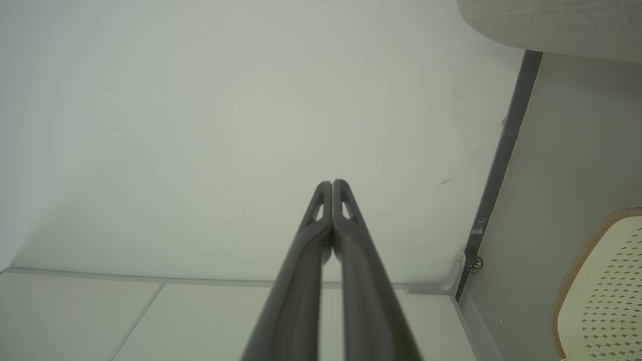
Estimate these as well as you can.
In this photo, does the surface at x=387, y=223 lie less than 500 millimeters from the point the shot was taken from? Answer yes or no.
no
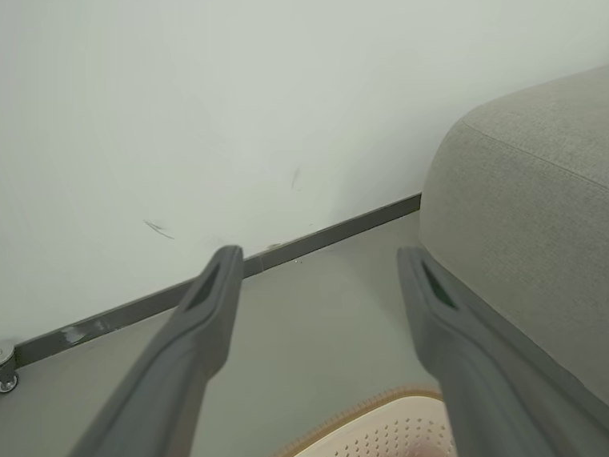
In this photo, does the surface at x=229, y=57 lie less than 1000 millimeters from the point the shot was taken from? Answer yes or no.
yes
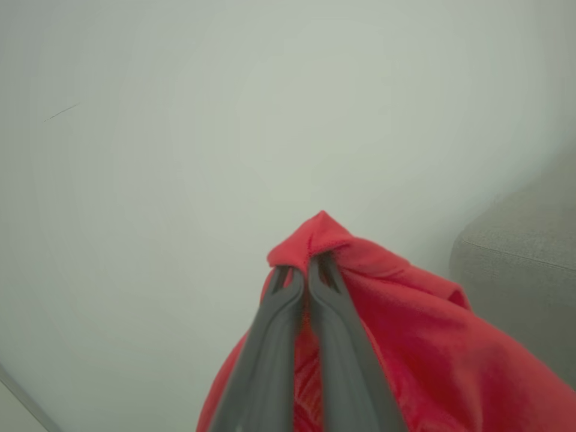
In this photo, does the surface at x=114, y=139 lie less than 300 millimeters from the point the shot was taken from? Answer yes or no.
no
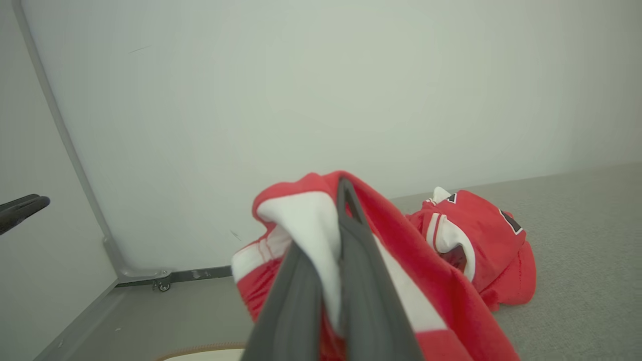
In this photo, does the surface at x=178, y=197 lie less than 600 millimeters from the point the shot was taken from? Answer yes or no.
no
